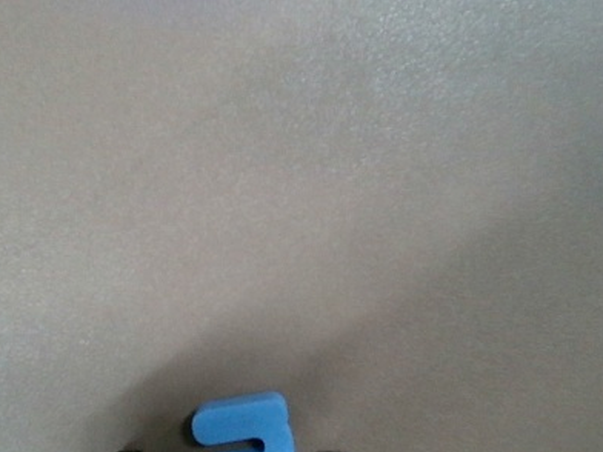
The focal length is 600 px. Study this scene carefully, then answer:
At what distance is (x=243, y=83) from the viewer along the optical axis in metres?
0.149

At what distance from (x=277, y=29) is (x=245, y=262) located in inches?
2.26

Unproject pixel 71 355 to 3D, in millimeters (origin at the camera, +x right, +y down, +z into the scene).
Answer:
(-58, 33, 146)

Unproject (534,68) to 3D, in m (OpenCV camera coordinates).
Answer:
(0.058, -0.039, 0.156)

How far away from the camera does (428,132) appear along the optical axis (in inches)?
6.05

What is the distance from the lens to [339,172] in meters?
0.152

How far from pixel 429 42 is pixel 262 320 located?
81mm

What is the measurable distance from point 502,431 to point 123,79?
0.133 m

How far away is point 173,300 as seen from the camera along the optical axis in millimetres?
148

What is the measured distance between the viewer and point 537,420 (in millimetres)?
157

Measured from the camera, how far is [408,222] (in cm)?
15.3

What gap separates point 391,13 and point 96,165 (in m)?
0.082

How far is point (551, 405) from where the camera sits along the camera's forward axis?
15.8cm

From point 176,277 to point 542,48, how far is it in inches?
4.26

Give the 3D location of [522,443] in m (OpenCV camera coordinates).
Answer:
(0.059, 0.058, 0.157)

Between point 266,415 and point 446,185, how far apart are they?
0.241 ft

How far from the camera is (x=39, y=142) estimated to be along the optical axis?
5.70 inches

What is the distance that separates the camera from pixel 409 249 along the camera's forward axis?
15.4 cm
